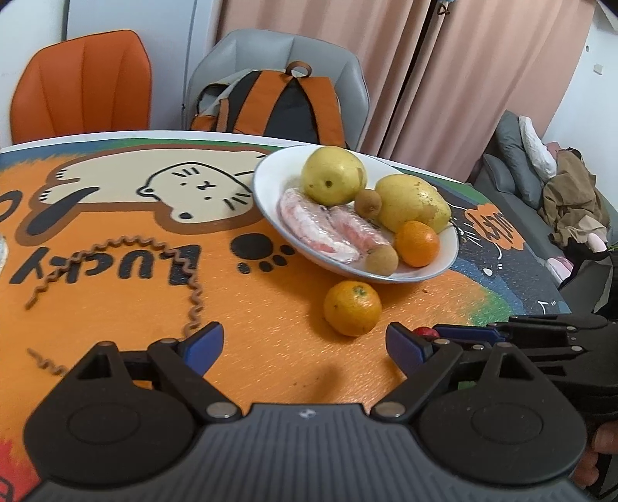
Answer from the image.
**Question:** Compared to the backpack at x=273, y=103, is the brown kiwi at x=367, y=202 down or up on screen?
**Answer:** down

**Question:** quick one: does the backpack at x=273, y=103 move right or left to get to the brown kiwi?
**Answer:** right

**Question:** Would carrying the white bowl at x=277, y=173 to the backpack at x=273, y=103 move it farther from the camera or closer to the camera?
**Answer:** farther

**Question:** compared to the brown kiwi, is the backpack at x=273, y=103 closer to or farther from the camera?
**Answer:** farther

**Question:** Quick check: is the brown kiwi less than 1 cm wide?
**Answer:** no

